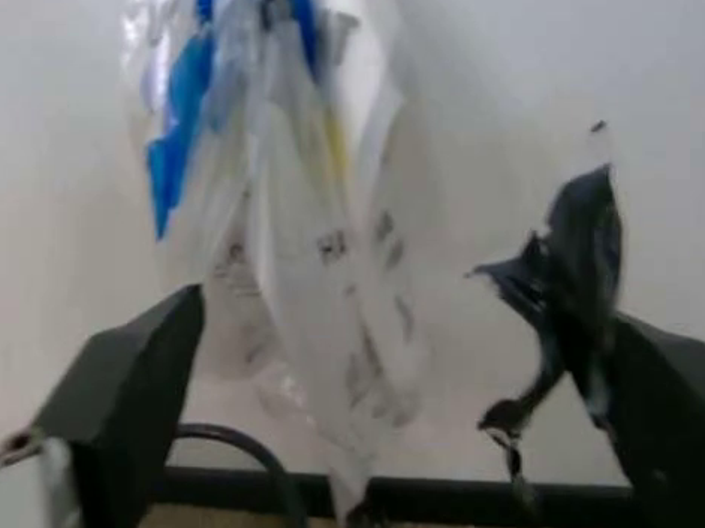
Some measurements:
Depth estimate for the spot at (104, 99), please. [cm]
52.3 cm
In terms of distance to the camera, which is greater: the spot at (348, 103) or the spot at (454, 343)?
the spot at (454, 343)
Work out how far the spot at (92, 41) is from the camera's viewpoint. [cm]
50.6 cm
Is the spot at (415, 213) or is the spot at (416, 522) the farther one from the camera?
the spot at (416, 522)
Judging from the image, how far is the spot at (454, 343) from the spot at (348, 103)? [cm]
24.6 cm
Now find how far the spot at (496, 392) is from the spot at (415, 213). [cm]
17.6 cm
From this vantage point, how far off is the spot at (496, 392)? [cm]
53.3 cm
